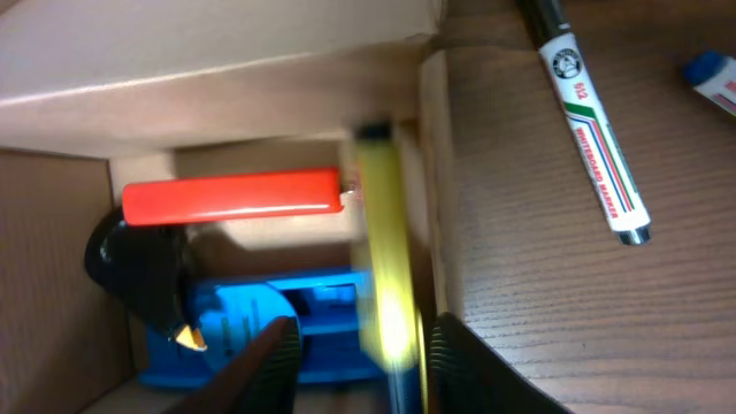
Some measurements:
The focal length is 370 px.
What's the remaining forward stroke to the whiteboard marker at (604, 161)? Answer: 3.5 inches
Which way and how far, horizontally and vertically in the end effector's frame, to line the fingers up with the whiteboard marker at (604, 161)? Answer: Right by 4.2 inches, up by 0.8 inches
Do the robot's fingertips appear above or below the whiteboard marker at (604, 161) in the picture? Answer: Below
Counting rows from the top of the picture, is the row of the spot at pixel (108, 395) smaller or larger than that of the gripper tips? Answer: Larger
